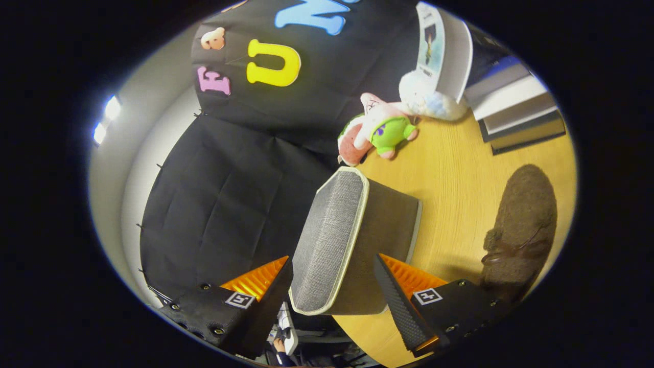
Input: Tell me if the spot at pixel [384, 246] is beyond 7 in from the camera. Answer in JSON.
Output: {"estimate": true}
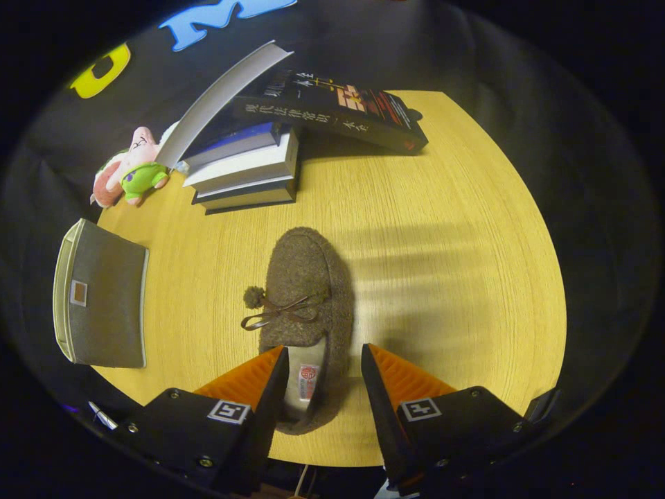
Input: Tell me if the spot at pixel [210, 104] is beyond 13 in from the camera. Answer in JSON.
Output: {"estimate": false}
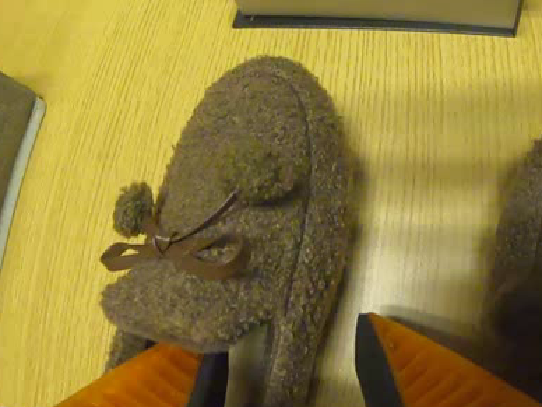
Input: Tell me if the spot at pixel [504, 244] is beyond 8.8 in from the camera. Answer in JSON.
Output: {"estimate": false}
